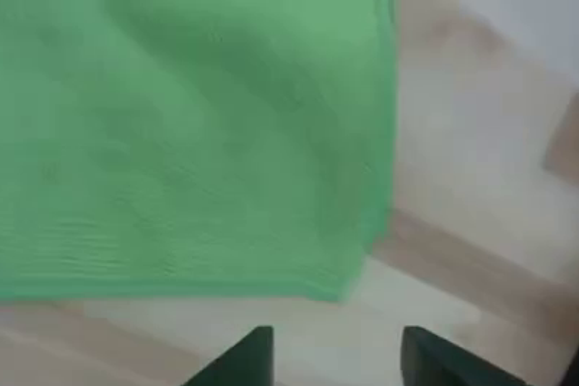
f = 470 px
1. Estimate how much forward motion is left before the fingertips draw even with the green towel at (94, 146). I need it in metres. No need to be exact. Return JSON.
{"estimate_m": 0.05}
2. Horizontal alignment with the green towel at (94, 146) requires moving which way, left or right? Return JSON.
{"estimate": "left"}
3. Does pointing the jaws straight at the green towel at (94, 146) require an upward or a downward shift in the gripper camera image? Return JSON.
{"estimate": "up"}
